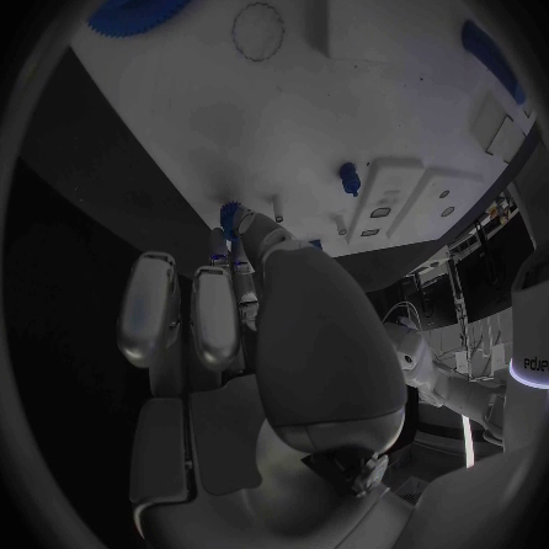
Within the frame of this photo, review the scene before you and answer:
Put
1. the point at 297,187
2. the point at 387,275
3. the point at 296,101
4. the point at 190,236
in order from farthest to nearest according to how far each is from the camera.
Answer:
the point at 387,275, the point at 190,236, the point at 297,187, the point at 296,101

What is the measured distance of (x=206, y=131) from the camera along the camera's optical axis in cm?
8.2

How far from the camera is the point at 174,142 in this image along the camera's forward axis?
82 millimetres

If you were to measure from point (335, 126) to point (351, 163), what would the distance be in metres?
0.034

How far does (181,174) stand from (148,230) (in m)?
0.089

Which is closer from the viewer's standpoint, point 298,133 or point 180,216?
point 298,133

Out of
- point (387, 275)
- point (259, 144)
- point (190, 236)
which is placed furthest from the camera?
point (387, 275)

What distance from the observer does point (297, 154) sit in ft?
0.348

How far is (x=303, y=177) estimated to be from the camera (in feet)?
0.411

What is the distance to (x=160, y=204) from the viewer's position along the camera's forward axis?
12.6 cm

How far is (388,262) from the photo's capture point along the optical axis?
0.327 metres

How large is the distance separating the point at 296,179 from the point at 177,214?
0.375ft

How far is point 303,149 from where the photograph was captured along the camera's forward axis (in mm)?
103

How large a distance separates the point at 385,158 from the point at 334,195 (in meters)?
0.055

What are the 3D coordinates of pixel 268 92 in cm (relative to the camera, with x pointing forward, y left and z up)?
(6.9, 0.3, 7.9)

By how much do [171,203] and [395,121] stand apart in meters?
0.188

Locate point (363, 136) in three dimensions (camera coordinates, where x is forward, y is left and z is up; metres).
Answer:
(0.092, -0.064, 0.079)

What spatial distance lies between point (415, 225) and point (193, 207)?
28.3cm

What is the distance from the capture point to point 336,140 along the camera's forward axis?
0.097 meters

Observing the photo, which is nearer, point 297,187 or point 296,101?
point 296,101

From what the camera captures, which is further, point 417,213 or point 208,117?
point 417,213

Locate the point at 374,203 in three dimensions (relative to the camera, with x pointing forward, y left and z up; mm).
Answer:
(144, -102, 58)

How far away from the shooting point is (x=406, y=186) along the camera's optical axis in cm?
12.3
